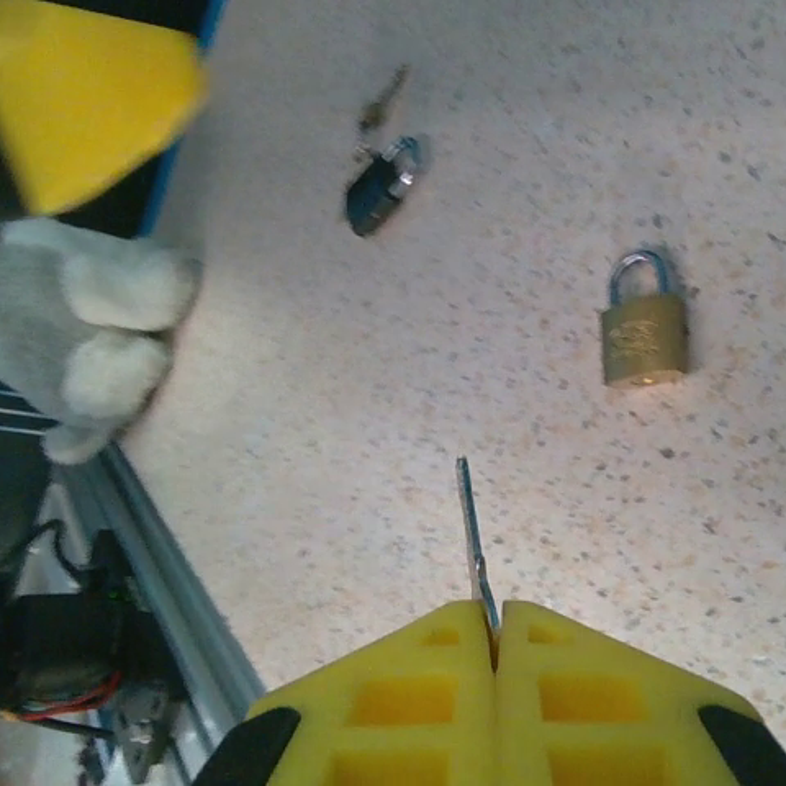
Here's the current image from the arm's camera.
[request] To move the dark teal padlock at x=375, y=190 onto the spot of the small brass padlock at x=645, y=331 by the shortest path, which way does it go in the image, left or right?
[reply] right
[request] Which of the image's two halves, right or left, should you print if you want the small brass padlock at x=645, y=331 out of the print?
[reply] left
